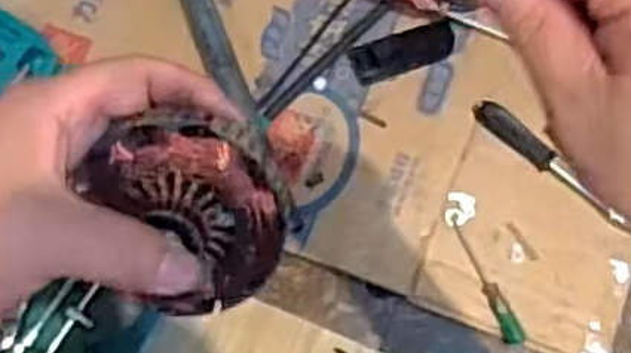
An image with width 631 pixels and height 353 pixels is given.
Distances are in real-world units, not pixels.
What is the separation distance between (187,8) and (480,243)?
33.6 cm

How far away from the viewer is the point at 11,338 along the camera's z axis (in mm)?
769

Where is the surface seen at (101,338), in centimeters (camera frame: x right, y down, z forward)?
(-17.2, 13.1, 76.9)

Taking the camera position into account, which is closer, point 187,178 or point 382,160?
point 187,178

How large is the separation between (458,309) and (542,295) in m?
0.07

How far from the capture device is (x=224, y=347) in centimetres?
78.2

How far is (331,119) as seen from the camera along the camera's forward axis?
0.84 metres

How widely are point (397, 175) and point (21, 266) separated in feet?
1.82

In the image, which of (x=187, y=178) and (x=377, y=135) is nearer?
(x=187, y=178)

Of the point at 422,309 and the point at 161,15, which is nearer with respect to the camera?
the point at 422,309

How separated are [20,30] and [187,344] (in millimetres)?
321

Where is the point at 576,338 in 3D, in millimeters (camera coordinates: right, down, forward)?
(221, 138, 793)

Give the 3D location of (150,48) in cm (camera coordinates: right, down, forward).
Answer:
(-15.2, -11.8, 87.9)

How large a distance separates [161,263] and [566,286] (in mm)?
555

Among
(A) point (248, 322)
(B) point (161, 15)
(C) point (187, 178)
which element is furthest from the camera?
(B) point (161, 15)

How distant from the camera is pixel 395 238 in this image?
2.661 ft

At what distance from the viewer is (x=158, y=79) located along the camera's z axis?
0.34m

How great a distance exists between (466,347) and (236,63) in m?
0.32

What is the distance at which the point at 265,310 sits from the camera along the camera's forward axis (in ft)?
2.59

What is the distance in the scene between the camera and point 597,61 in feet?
0.91

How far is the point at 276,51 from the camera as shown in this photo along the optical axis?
0.86 meters

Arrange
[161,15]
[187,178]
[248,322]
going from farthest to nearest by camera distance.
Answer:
[161,15] → [248,322] → [187,178]

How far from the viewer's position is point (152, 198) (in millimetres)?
337
